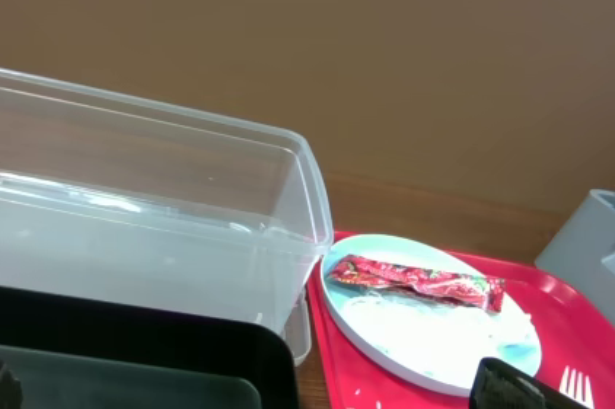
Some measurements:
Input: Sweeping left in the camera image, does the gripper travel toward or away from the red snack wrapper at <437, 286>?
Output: Away from
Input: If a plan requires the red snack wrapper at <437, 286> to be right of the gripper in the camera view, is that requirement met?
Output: Yes
